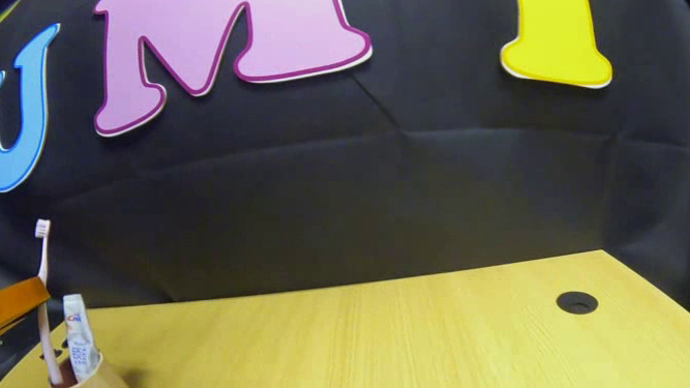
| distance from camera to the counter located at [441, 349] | 30.7 centimetres |
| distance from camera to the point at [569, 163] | 39.4 centimetres |
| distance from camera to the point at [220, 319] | 45.7 centimetres |
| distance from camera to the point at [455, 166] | 40.5 centimetres |
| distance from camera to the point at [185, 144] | 38.9 centimetres |
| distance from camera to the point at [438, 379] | 26.0 centimetres |
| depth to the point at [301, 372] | 30.7 centimetres |
